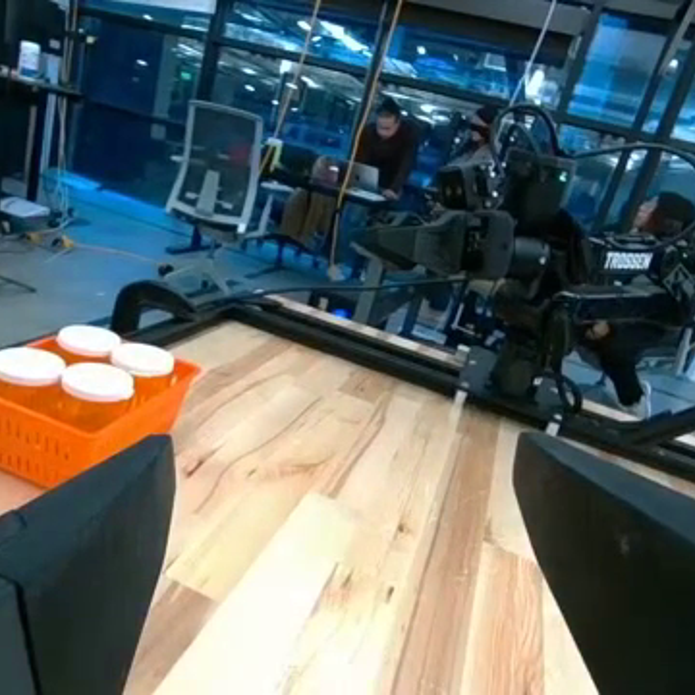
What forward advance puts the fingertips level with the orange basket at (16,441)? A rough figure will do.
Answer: around 25 centimeters
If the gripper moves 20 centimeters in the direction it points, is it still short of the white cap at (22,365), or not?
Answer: yes
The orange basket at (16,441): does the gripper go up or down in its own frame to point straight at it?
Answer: down
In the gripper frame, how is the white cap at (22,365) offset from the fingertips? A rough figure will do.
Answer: 18 centimeters to the left, 9 centimeters down, 27 centimeters forward
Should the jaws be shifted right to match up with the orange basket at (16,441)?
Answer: no
